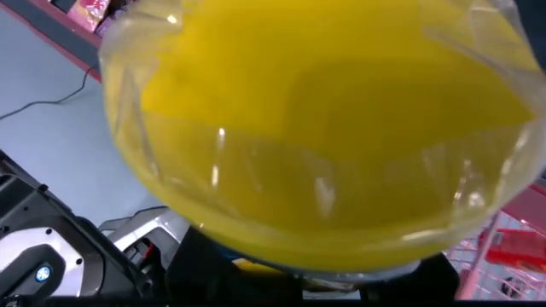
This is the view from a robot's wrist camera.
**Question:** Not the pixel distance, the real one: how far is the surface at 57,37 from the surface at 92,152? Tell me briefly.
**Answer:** The distance of the surface at 57,37 from the surface at 92,152 is about 0.54 metres.

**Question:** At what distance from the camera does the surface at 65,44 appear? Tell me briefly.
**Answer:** From where the picture was taken, the surface at 65,44 is about 1.26 metres away.

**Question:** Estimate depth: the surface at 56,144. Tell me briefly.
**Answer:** Looking through the camera, the surface at 56,144 is about 1.29 metres away.

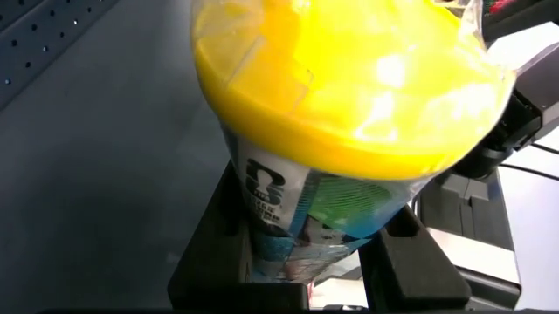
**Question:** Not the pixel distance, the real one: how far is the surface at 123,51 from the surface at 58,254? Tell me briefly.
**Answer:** The distance of the surface at 123,51 from the surface at 58,254 is about 0.22 metres.

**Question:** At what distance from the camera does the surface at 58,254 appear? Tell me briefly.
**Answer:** From where the picture was taken, the surface at 58,254 is about 0.21 metres away.

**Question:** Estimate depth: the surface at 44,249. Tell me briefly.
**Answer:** Looking through the camera, the surface at 44,249 is about 0.21 metres away.

